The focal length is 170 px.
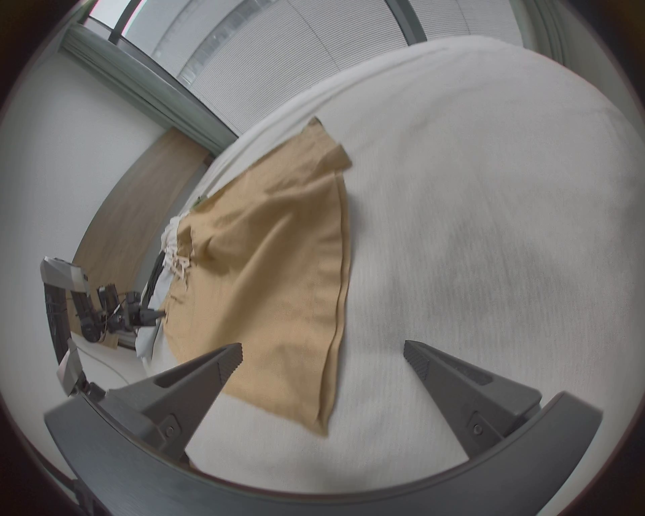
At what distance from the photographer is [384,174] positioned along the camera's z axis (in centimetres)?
14.0

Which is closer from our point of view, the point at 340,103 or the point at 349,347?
the point at 349,347

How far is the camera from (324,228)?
0.125m

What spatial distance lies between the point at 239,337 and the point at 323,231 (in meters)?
0.129

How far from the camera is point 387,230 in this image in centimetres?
11.5

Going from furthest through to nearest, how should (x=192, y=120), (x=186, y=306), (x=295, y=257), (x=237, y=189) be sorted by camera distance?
(x=192, y=120)
(x=237, y=189)
(x=186, y=306)
(x=295, y=257)

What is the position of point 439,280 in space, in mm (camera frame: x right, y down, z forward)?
(64, 12, 83)

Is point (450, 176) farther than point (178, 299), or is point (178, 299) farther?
point (178, 299)

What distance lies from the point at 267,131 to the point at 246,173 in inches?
10.75

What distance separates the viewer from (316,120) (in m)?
0.281

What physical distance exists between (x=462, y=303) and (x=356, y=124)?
0.261 meters

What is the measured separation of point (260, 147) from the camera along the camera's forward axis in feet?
1.440

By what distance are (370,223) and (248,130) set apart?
4.444ft

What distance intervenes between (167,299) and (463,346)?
0.529 meters

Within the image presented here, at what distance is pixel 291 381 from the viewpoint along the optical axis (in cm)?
10.5

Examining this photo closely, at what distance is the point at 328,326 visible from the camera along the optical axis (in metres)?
0.107

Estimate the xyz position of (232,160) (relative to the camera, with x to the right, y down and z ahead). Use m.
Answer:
(-0.341, -0.377, 0.571)

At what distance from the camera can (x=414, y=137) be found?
0.140 m

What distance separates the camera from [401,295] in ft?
0.302

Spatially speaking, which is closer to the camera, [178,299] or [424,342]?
[424,342]

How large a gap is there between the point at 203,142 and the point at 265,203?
149.6 centimetres

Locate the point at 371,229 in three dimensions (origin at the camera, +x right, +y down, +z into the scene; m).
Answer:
(0.036, -0.021, 0.122)

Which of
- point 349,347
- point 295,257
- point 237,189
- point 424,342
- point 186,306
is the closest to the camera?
point 424,342
